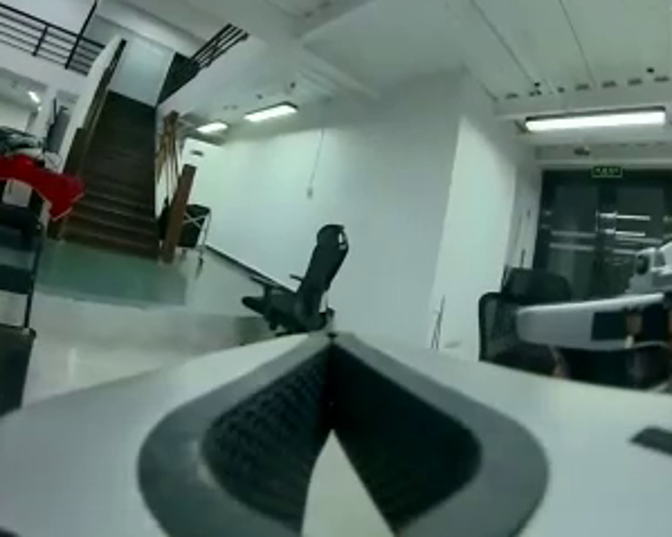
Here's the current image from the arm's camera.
* **the spot at (605, 144) or the spot at (567, 286) in front:** the spot at (567, 286)
* **depth reading for the spot at (389, 228):** 3.1 m
* **the spot at (416, 320) depth value:** 2.9 m
* **sensor-to-spot at (475, 264) distance:** 3.2 m
* **sensor-to-spot at (585, 138) distance:** 3.4 m
* **the spot at (612, 5) z distance from camera:** 1.4 m
